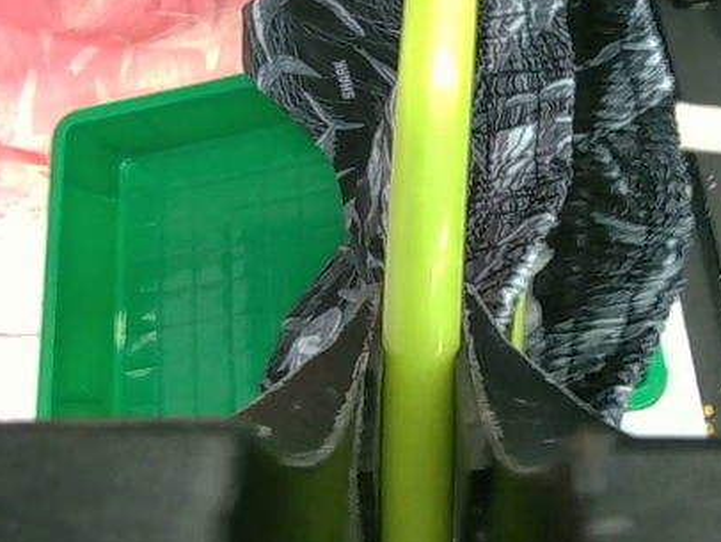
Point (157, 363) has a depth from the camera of 50.4 cm.
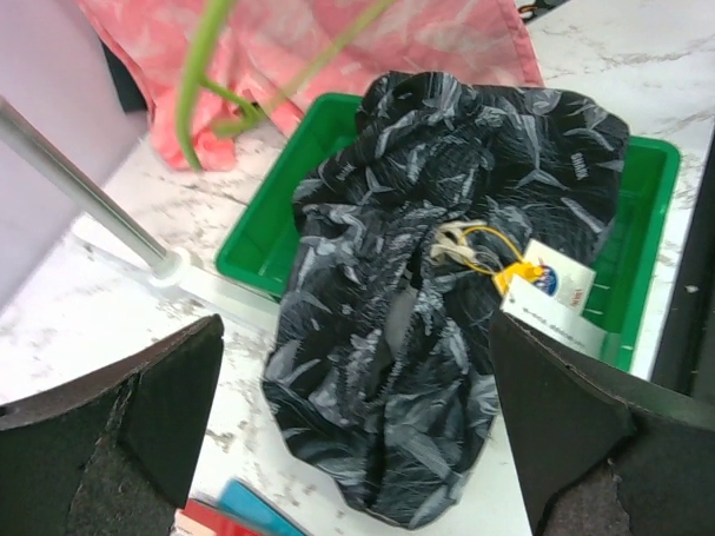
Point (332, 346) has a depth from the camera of 34.9 cm.
